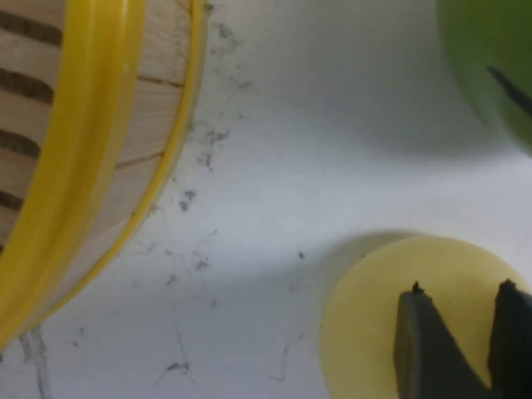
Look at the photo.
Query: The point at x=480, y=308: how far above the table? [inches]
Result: Relative to the table, the height of the point at x=480, y=308 is 1.1 inches.
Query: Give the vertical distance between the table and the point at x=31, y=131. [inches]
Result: Measured up from the table, the point at x=31, y=131 is at 1.1 inches.
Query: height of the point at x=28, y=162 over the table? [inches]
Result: The point at x=28, y=162 is 1.1 inches above the table.
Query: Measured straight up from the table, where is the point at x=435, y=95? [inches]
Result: Relative to the table, the height of the point at x=435, y=95 is 0.0 inches.
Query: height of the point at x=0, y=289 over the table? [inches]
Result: Measured up from the table, the point at x=0, y=289 is at 2.6 inches.
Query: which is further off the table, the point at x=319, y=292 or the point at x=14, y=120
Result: Of the point at x=319, y=292 and the point at x=14, y=120, the point at x=14, y=120 is higher.
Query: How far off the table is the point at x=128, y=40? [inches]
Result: The point at x=128, y=40 is 2.5 inches above the table.
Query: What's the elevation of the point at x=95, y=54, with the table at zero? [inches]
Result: Relative to the table, the height of the point at x=95, y=54 is 2.6 inches.
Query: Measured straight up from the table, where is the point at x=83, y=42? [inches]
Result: Relative to the table, the height of the point at x=83, y=42 is 2.7 inches.
